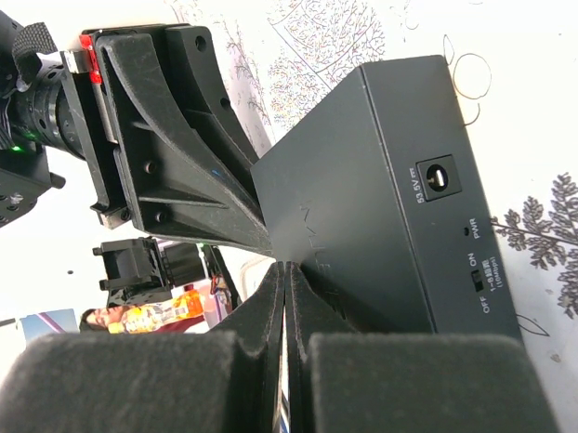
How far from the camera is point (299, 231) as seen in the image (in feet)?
0.442

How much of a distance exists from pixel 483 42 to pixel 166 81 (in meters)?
0.155

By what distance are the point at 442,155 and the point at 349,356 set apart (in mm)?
66

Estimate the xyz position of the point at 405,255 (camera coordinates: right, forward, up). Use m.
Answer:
(0.027, 0.083, -0.009)

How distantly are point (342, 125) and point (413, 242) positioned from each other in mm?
34

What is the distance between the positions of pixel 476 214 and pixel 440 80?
33 millimetres

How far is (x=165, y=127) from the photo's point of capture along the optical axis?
167 millimetres

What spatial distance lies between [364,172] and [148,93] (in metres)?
0.117

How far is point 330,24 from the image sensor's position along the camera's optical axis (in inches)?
5.06

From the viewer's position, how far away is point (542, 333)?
0.274ft

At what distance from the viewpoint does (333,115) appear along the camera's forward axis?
9.6 centimetres

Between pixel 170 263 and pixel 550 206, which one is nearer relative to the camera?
pixel 550 206

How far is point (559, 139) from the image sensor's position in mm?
70

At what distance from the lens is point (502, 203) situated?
0.085 meters

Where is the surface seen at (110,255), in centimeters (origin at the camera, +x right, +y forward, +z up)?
(-22.1, 44.9, -4.9)

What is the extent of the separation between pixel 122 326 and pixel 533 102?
933 mm

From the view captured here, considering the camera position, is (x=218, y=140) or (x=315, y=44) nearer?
(x=315, y=44)

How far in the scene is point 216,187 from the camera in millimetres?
179

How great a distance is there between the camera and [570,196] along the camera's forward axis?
0.071 metres

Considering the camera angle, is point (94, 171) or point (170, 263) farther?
point (170, 263)

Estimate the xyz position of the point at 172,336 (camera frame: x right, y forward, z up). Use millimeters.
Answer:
(-11, 34, -11)

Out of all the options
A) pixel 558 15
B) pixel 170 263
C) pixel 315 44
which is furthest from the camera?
pixel 170 263

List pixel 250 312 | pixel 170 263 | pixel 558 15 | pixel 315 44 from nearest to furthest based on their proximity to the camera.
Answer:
pixel 558 15 < pixel 250 312 < pixel 315 44 < pixel 170 263
